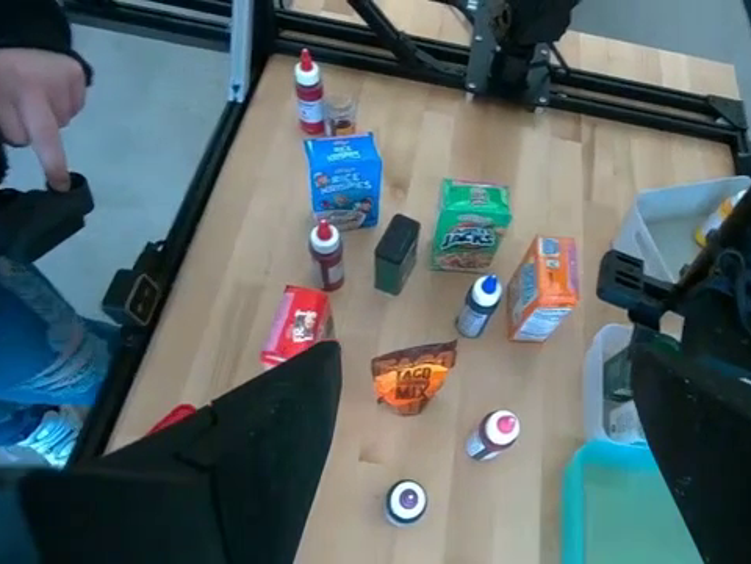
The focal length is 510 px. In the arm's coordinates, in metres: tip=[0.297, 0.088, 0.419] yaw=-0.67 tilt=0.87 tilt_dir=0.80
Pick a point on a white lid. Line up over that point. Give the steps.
White lid: at (406, 495)
Where the gripper would land: (406, 505)
Offset right in the image ≈ -0.001 m
Offset up in the image ≈ 0.007 m
Image right, in the arm's axes = (cos(yaw), sin(yaw)) = (cos(-0.67), sin(-0.67)) = (0.784, -0.621)
Image up, in the arm's axes = (-sin(yaw), cos(yaw)) = (0.621, 0.784)
Move = offset right × image right + offset up × image up = -0.001 × (0.784, -0.621) + 0.007 × (0.621, 0.784) = (0.004, 0.006) m
Target = tip + move = (0.297, 0.088) + (0.004, 0.006) = (0.301, 0.094) m
Distance to move = √(0.004² + 0.006²) = 0.007 m
Already lined up (within 0.02 m)? 0.007 < 0.02, so yes
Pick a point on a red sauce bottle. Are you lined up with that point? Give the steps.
Red sauce bottle: at (326, 237)
Where the gripper would land: (406, 505)
Offset right in the image ≈ -0.089 m
Offset up in the image ≈ 0.242 m
Image right, in the arm's axes = (cos(yaw), sin(yaw)) = (cos(-0.67), sin(-0.67)) = (0.784, -0.621)
Image up, in the arm's axes = (-sin(yaw), cos(yaw)) = (0.621, 0.784)
Move = offset right × image right + offset up × image up = -0.089 × (0.784, -0.621) + 0.242 × (0.621, 0.784) = (0.081, 0.245) m
Target = tip + move = (0.297, 0.088) + (0.081, 0.245) = (0.378, 0.333) m
Distance to move = √(0.081² + 0.245²) = 0.258 m
Lined up (within 0.02 m)? 0.258 ≥ 0.02, so no
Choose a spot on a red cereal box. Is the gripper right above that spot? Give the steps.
Red cereal box: at (305, 321)
Where the gripper would land: (406, 505)
Offset right in the image ≈ -0.093 m
Offset up in the image ≈ 0.140 m
Image right, in the arm's axes = (cos(yaw), sin(yaw)) = (cos(-0.67), sin(-0.67)) = (0.784, -0.621)
Image up, in the arm's axes = (-sin(yaw), cos(yaw)) = (0.621, 0.784)
Move = offset right × image right + offset up × image up = -0.093 × (0.784, -0.621) + 0.140 × (0.621, 0.784) = (0.014, 0.168) m
Target = tip + move = (0.297, 0.088) + (0.014, 0.168) = (0.311, 0.256) m
Distance to move = √(0.014² + 0.168²) = 0.169 m
Lined up (within 0.02 m)? 0.169 ≥ 0.02, so no
